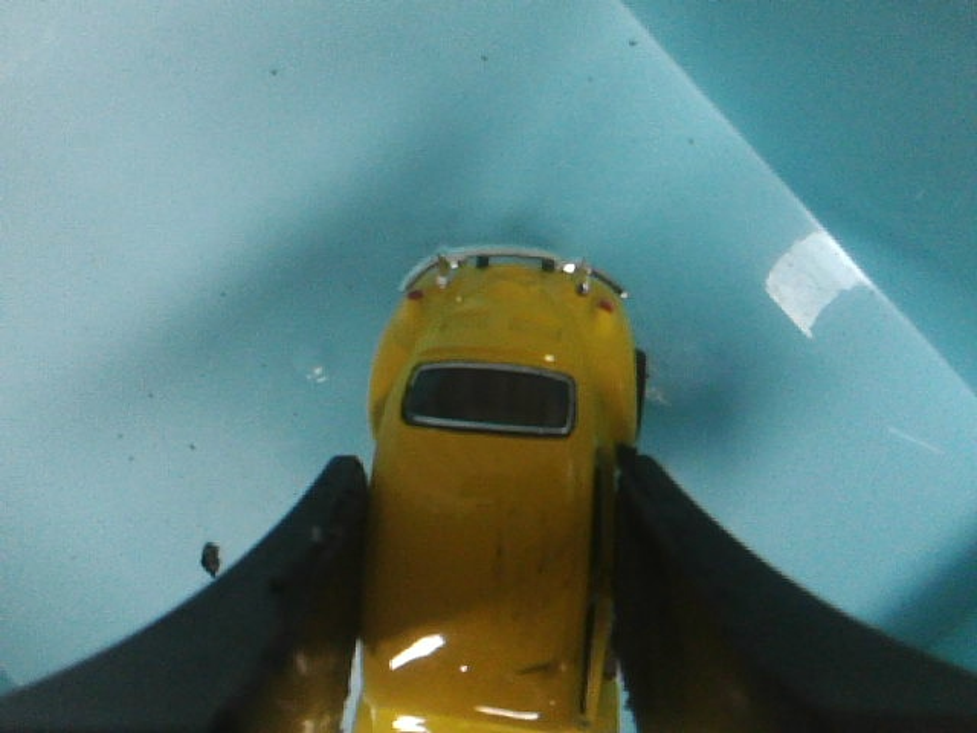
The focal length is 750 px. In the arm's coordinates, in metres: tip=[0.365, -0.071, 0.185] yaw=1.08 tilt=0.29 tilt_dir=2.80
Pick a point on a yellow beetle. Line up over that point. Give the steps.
Yellow beetle: pixel (507, 381)
Spot straight below the gripper: (486, 549)
Gap right in the image ~ 0.002 m
Gap up in the image ~ 0.027 m
Image right, in the arm's axes = (cos(yaw), sin(yaw)) = (cos(1.08), sin(1.08)) = (0.471, 0.882)
Image up, in the arm's axes = (-sin(yaw), cos(yaw)) = (-0.882, 0.471)
Move = gap right * image right + gap up * image up = 0.002 * (0.471, 0.882) + 0.027 * (-0.882, 0.471) = (-0.023, 0.014) m
Target = tip + move = (0.365, -0.071) + (-0.023, 0.014) = (0.342, -0.057) m
Length of the move = sqrt((-0.023)**2 + 0.014**2) = 0.027 m
Already lined up (within 0.02 m)? 0.027 >= 0.02, so no
